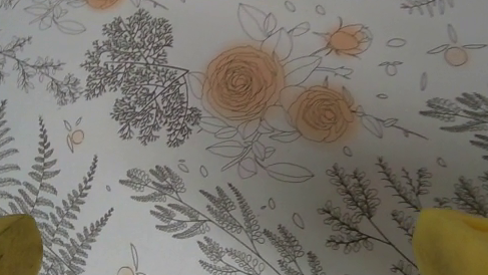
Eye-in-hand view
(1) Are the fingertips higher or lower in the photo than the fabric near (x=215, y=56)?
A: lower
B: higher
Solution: A
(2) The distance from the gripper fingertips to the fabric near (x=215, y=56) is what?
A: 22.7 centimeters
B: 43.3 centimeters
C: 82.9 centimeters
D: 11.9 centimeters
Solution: D
